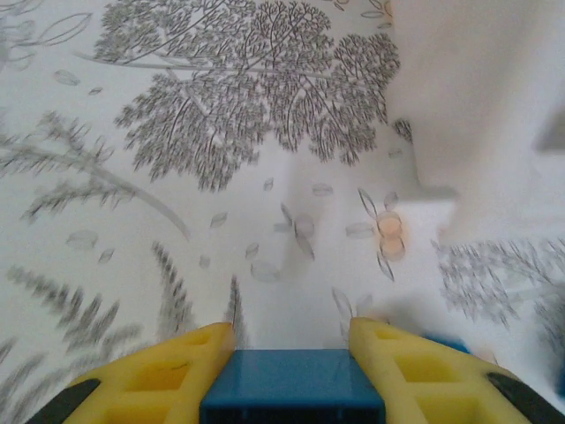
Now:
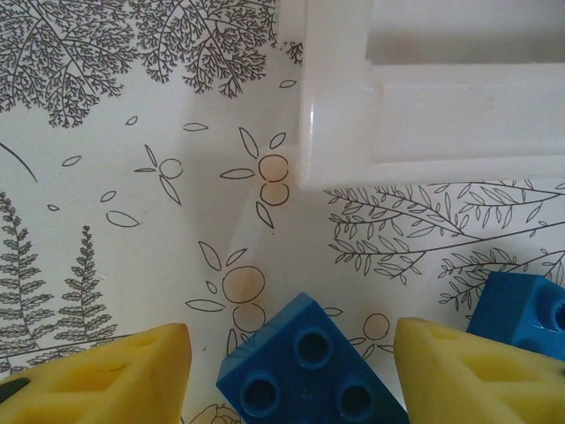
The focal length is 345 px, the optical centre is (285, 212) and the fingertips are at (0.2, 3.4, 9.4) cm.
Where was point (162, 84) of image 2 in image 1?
[292, 153]
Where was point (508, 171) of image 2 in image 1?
out of view
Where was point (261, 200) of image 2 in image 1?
[381, 252]
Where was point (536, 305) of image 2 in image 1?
out of view
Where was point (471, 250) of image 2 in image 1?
[560, 298]
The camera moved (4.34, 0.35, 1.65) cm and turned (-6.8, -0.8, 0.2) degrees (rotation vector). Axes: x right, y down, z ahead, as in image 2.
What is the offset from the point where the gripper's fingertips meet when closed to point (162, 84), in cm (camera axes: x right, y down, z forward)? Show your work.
Same point in image 1: (292, 153)
Lens distortion: small
With the camera's turn undone = (292, 153) rotated by (6.8, 0.8, -0.2) degrees = (297, 110)
Parallax in x = 297 − 162 = 135 px
Pixels from centre = 297 − 285 = 12 px
Depth = (focal length × move right − pixels from centre × move ahead) ÷ parallax = (345 × 4.34 − 12 × 1.65) ÷ 135 = (1497.3 − 19.8) ÷ 135 = 1477.5 ÷ 135 = 10.9 cm
Right of the camera = (x − centre x) × depth ÷ focal length = (162 − 285) × 10.9 ÷ 345 = -3.9 cm
Down from the camera = (y − centre y) × depth ÷ focal length = (84 − 212) × 10.9 ÷ 345 = -4.0 cm
From the fingertips = (right, down, depth) − fingertips = (-3.9, -4.0, 10.9) − (0.2, 3.4, 9.4) = (-4.1, -7.4, 1.5) cm
Would the fingertips close on that exact spot? no
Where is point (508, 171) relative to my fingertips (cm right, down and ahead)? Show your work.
Same point in image 1: out of view, so can't triangulate
Depth by eye ≈ 8.4 cm
Right of the camera = (x − centre x) × depth ÷ focal length = (508 − 285) × 8.4 ÷ 345 = 5.4 cm
Down from the camera = (y − centre y) × depth ÷ focal length = (171 − 212) × 8.4 ÷ 345 = -1.0 cm
From the fingertips = (right, down, depth) − fingertips = (5.4, -1.0, 8.4) − (0.2, 3.4, 9.4) = (5.2, -4.4, -1.0) cm
Would the fingertips close on that exact spot? no
